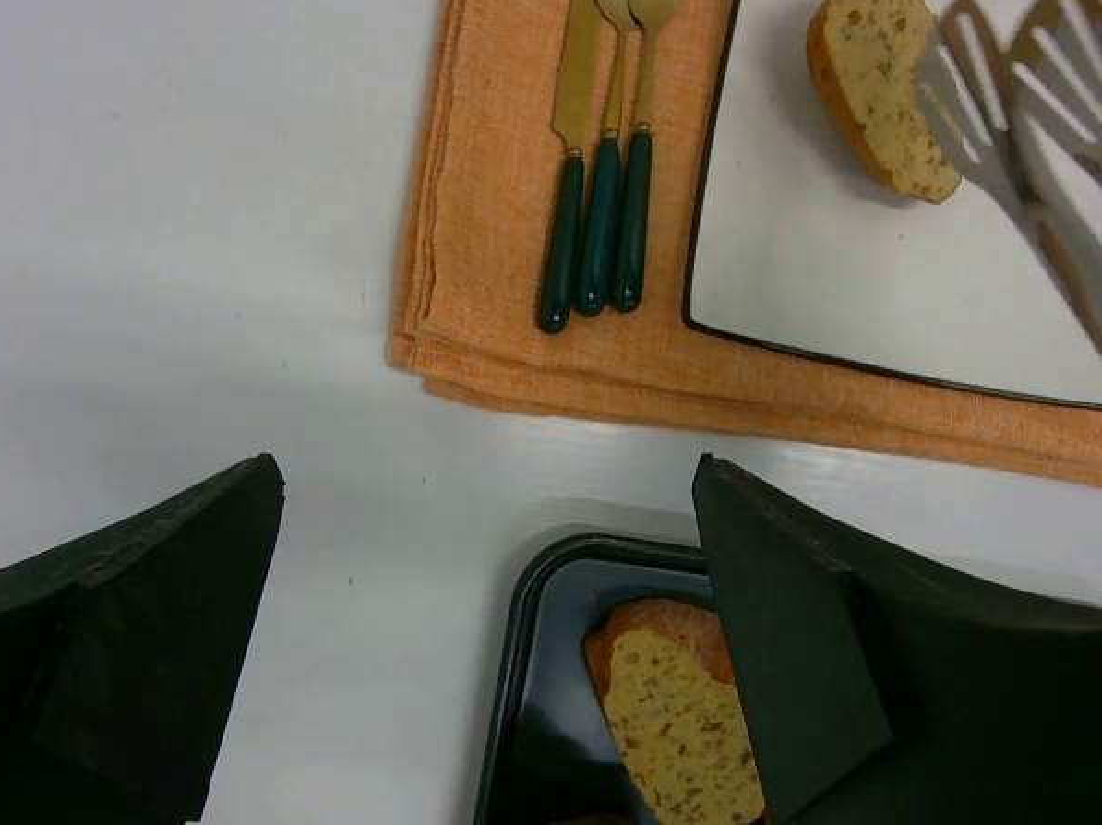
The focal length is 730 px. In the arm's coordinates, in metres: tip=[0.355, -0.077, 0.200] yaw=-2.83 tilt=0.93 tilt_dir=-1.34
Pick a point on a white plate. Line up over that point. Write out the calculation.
White plate: at (816, 263)
Going straight down, the gripper lands at: (458, 444)
Gap right in the picture ~ 0.166 m
Gap up in the picture ~ 0.083 m
Picture right, in the arm's axes = (cos(yaw), sin(yaw)) = (cos(-2.83), sin(-2.83)) = (-0.952, -0.307)
Picture up, in the arm's axes = (-sin(yaw), cos(yaw)) = (0.307, -0.952)
Move = gap right * picture right + gap up * picture up = 0.166 * (-0.952, -0.307) + 0.083 * (0.307, -0.952) = (-0.133, -0.130) m
Goal = tip + move = (0.355, -0.077) + (-0.133, -0.130) = (0.222, -0.207) m
Distance to move = sqrt((-0.133)**2 + (-0.130)**2) = 0.186 m
Lined up before the move (within 0.02 m)? 0.186 >= 0.02, so no
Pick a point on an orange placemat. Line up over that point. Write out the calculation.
Orange placemat: at (635, 368)
Going straight down, the gripper lands at: (458, 444)
Gap right in the picture ~ 0.082 m
Gap up in the picture ~ 0.035 m
Picture right, in the arm's axes = (cos(yaw), sin(yaw)) = (cos(-2.83), sin(-2.83)) = (-0.952, -0.307)
Picture up, in the arm's axes = (-sin(yaw), cos(yaw)) = (0.307, -0.952)
Move = gap right * picture right + gap up * picture up = 0.082 * (-0.952, -0.307) + 0.035 * (0.307, -0.952) = (-0.067, -0.058) m
Goal = tip + move = (0.355, -0.077) + (-0.067, -0.058) = (0.288, -0.135) m
Distance to move = sqrt((-0.067)**2 + (-0.058)**2) = 0.089 m
Lined up before the move (within 0.02 m)? 0.089 >= 0.02, so no
